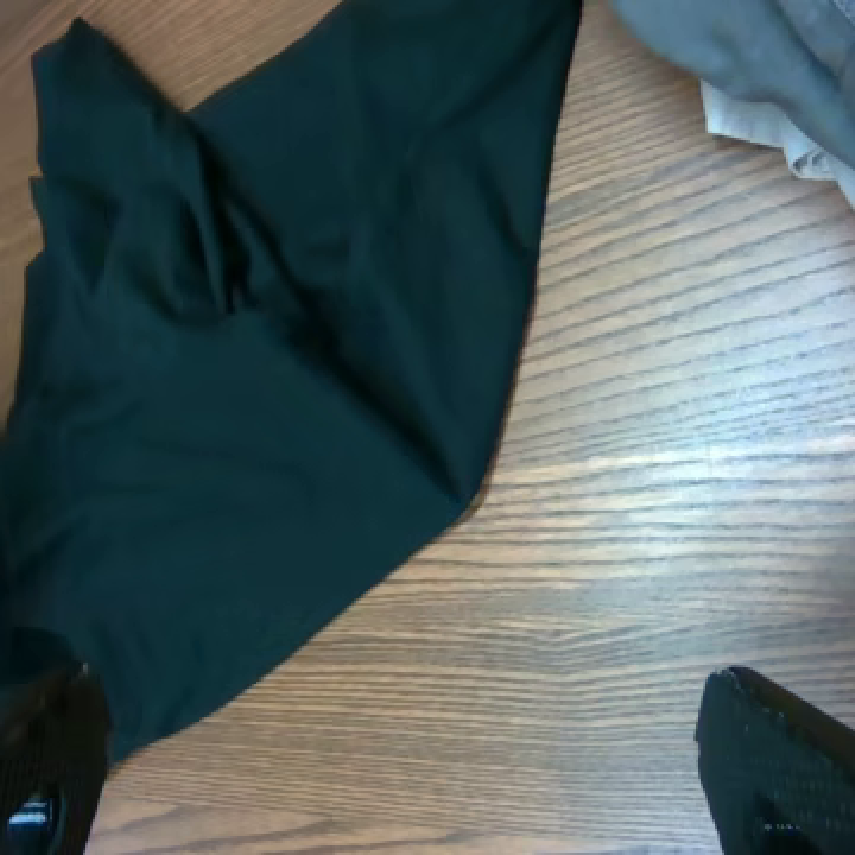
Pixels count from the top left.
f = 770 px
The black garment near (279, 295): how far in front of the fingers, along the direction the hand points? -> Around 33 cm
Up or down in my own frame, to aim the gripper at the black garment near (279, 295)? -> Down
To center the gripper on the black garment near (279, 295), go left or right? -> Left
